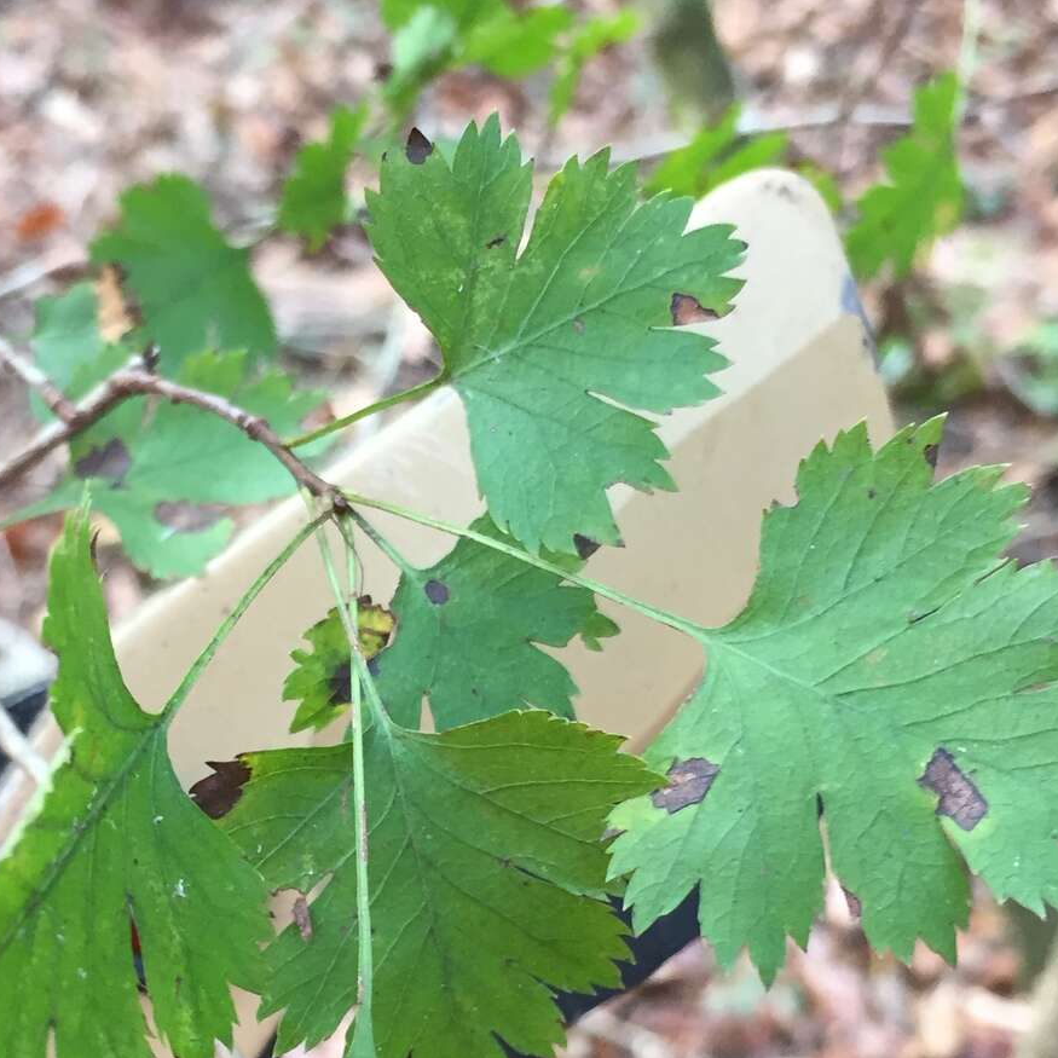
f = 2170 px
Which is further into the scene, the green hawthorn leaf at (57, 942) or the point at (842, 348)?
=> The point at (842, 348).
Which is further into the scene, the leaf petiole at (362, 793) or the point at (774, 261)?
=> The point at (774, 261).
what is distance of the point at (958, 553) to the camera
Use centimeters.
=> 13.0 centimeters.
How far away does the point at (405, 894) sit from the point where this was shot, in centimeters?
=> 12.8 centimeters.
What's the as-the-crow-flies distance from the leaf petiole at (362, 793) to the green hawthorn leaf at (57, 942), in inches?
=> 0.8 inches.
